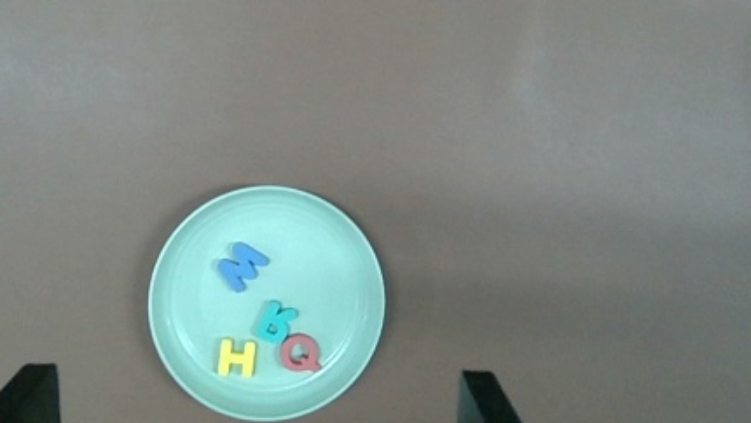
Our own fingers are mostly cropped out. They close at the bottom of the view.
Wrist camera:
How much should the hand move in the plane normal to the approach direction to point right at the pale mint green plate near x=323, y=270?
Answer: right by 0.027 meters and down by 0.083 meters
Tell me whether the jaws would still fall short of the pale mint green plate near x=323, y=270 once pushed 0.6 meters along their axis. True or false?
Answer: false
